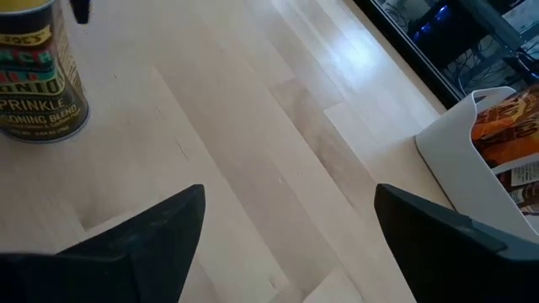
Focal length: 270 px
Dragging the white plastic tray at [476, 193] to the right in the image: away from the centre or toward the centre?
Away from the centre.

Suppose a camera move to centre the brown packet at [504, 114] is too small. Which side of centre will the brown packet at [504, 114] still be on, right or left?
Right.

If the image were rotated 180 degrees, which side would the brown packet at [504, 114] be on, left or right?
Left.

